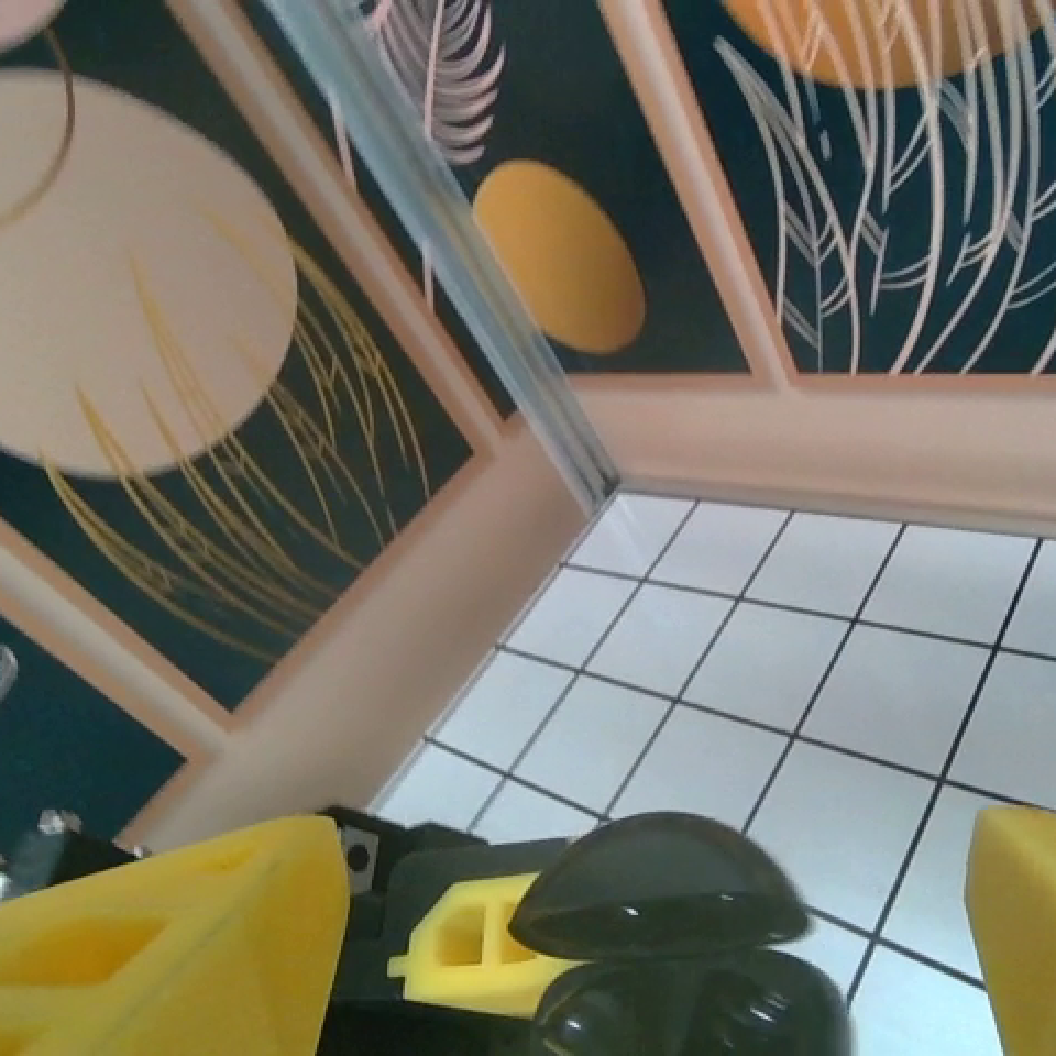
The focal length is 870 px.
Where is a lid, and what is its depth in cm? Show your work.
Location: (658, 885)
Edges: (653, 814), (660, 955)
Apparent size = √((660 - 653)² + (955 - 814)²) = 141 px
Real size ≈ 2.1 cm
Distance = focal length · real size / apparent size = 870 · 2.1 / 141 = 13.0 cm
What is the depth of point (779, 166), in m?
0.547
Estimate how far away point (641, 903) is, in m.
0.127
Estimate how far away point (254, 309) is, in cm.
65.2
